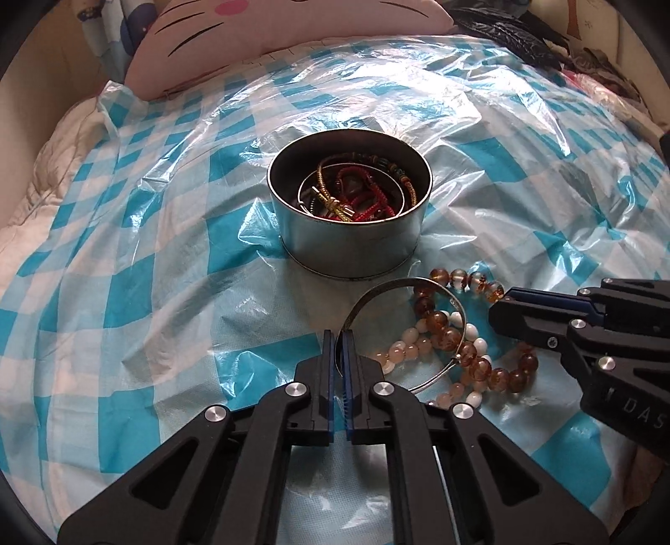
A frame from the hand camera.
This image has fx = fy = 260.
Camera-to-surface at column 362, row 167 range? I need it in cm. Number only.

17.0

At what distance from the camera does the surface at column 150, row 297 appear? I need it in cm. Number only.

15.2

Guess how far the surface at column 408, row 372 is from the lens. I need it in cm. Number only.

11.6

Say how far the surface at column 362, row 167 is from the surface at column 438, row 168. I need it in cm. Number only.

6.9

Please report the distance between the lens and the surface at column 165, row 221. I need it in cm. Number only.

18.9

